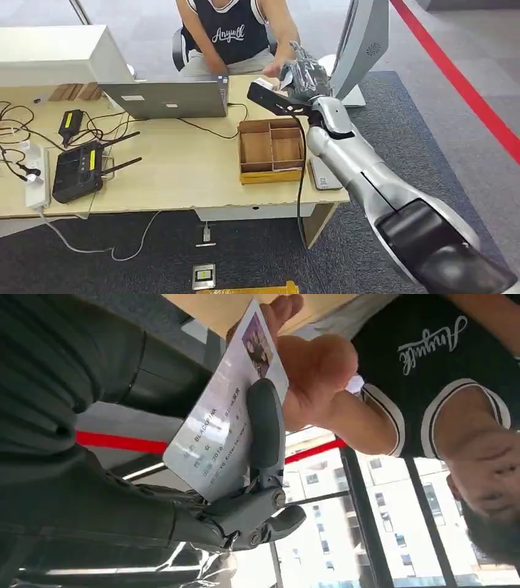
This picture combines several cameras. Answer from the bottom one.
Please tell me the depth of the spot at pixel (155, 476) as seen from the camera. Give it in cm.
316.0 cm.

